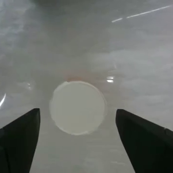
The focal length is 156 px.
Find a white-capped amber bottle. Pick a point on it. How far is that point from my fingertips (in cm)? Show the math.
Where the fingertips would meet: at (79, 115), depth ≈ 11.0 cm
White-capped amber bottle: at (77, 106), depth ≈ 13.2 cm
Forward = object depth − fingertip depth = 13.2 − 11.0 = 2.2 cm
Right of the fingertips ≈ 0.1 cm
Down from the fingertips ≈ -0.3 cm
Total distance = √(forward² + right² + down²) = √(2.2² + 0.1² + (-0.3)²) = 2.2 cm
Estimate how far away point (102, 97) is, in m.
0.132
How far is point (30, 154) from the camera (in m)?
0.085
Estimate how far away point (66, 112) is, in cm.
13.3
